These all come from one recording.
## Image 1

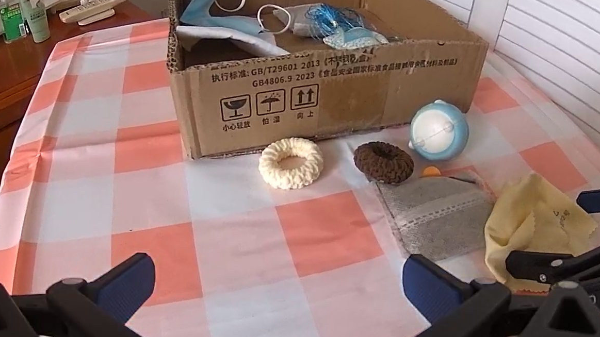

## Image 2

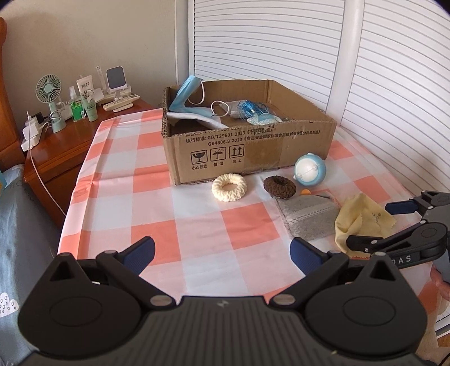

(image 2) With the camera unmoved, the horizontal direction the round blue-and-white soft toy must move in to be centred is left.
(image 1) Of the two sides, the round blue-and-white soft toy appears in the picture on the right.
